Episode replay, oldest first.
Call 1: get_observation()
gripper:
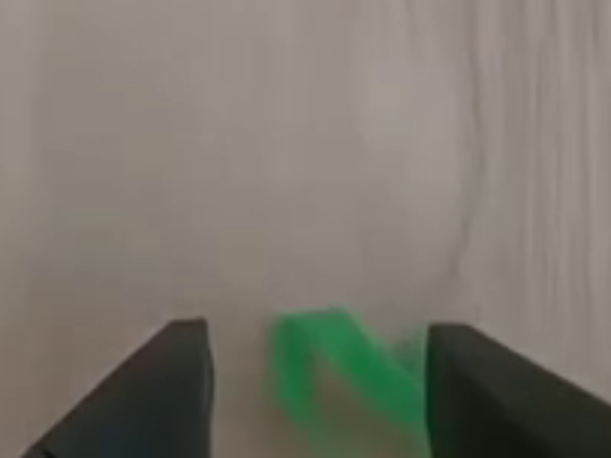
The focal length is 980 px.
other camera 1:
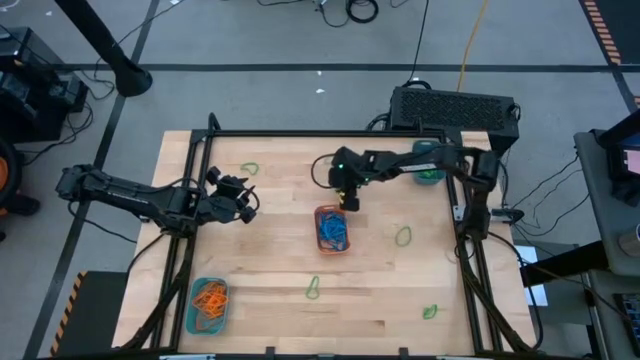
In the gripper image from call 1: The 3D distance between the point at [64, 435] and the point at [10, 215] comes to 2.7 inches.
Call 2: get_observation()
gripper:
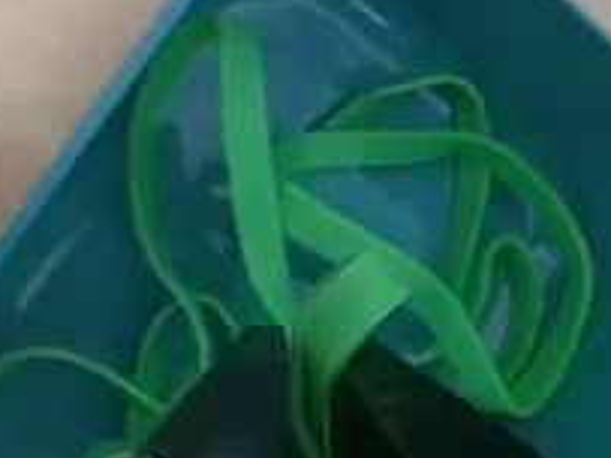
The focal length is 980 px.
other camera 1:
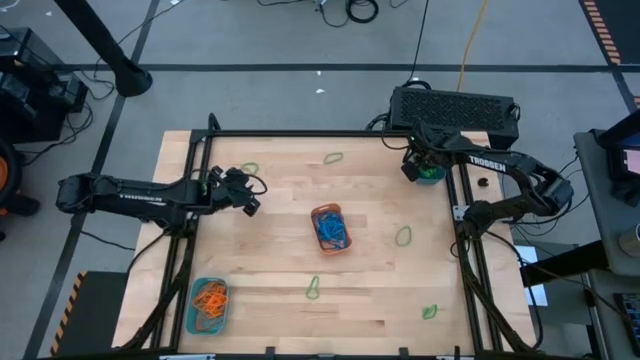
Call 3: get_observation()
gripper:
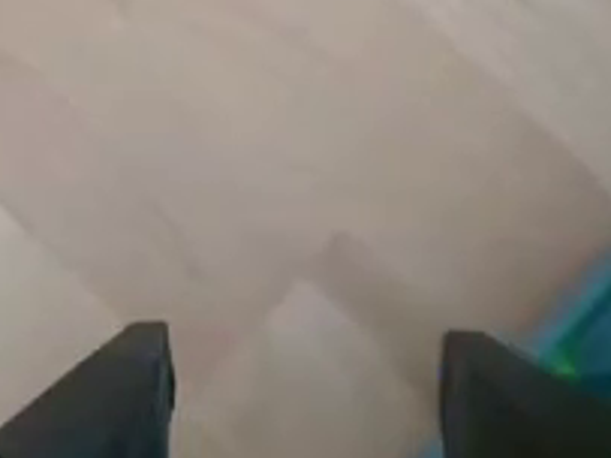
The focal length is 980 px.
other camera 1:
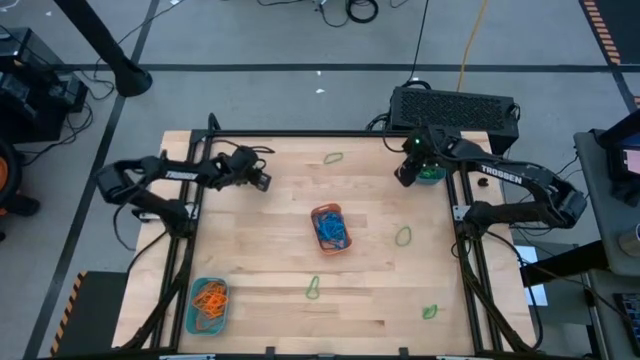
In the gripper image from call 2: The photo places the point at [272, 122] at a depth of 6.5 inches.
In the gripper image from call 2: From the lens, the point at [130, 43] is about 6.3 inches away.
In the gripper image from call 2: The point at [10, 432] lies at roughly 6.0 inches from the camera.
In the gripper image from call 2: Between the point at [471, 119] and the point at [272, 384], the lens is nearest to the point at [272, 384].
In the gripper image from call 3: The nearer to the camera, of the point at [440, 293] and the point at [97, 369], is the point at [97, 369].
